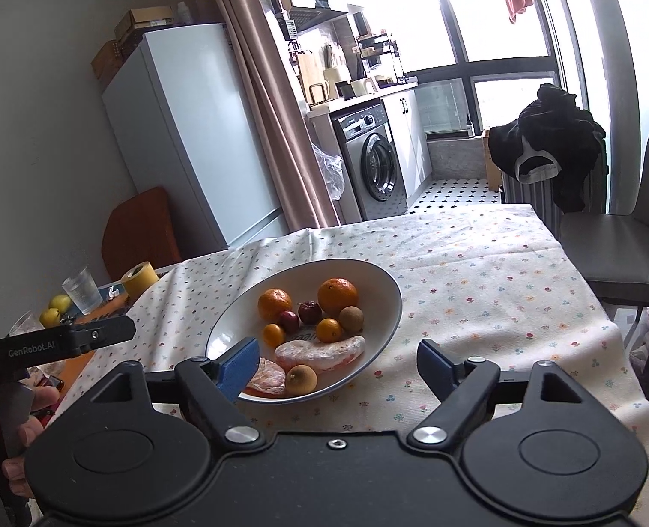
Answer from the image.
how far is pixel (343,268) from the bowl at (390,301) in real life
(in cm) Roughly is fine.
About 9 cm apart.

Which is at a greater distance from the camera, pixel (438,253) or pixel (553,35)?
Pixel (553,35), by depth.

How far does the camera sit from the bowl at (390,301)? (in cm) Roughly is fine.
Depth: 31 cm.

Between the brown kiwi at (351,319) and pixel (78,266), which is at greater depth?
Pixel (78,266) is deeper.

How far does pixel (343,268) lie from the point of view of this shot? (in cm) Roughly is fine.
It's about 38 cm away.

